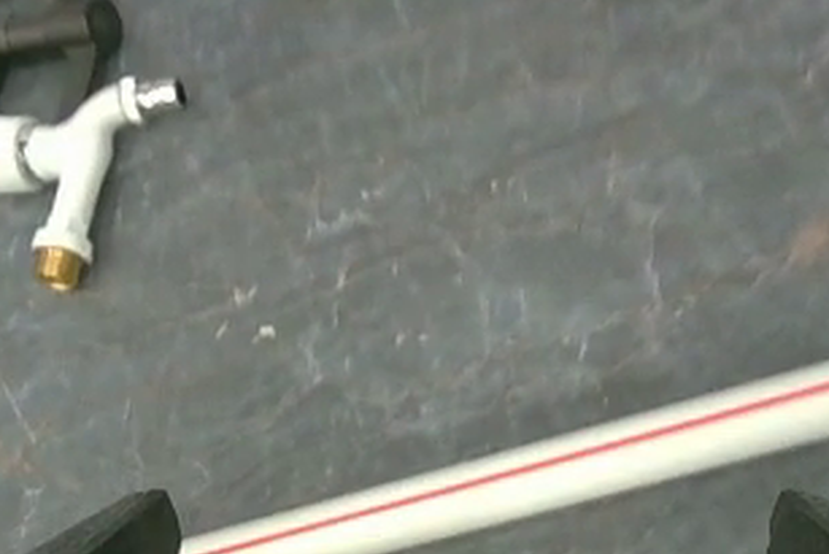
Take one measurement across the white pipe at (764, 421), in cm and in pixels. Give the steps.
Physical span ≈ 2.4 cm
Opposite edges: (755, 384), (773, 452)
Apparent span = √((773 - 755)² + (452 - 384)²) = 70 px
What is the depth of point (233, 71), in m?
0.526
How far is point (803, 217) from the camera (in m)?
0.402
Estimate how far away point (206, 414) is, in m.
0.456
